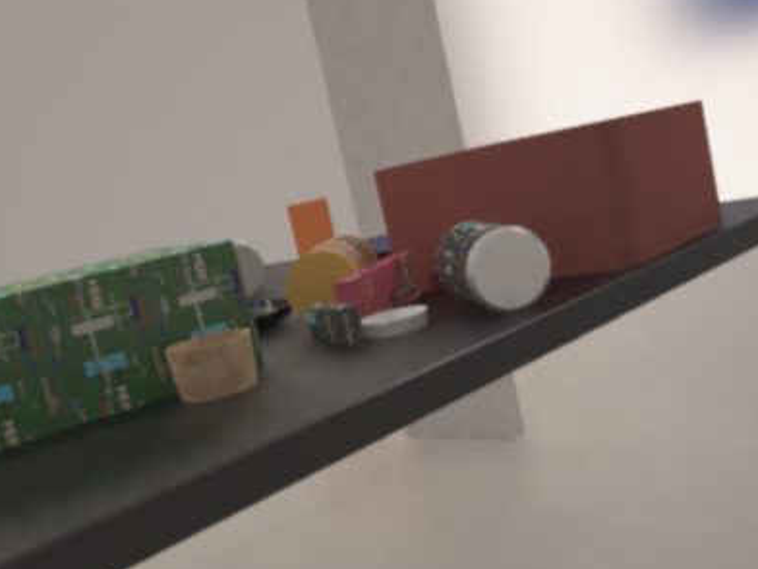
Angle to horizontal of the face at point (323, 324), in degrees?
90°.

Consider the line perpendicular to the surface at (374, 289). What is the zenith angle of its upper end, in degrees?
90°.

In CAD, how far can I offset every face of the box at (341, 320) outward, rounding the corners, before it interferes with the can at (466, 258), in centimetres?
8 cm.

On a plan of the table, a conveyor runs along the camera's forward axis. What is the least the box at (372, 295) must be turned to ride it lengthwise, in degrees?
24°.

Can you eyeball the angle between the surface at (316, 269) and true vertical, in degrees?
0°.

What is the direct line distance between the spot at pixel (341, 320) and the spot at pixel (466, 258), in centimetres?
11 cm.

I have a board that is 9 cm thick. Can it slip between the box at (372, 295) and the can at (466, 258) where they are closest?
No.

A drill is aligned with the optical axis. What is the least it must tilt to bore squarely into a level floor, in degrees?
83°.

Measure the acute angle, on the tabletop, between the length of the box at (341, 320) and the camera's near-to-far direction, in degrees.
30°.

